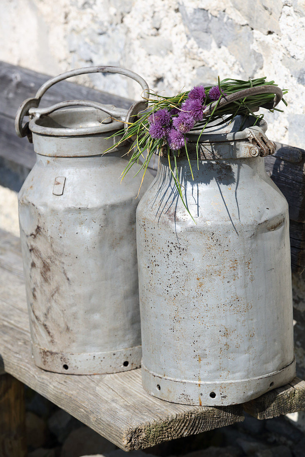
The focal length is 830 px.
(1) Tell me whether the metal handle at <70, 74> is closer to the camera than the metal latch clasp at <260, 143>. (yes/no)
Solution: No
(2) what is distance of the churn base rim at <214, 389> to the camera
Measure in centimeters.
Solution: 160.0
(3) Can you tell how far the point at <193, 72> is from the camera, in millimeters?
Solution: 2172
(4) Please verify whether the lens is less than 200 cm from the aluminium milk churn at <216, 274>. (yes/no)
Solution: Yes
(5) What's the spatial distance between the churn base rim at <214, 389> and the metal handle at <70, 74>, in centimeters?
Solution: 71.7
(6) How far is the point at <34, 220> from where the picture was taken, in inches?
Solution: 67.8
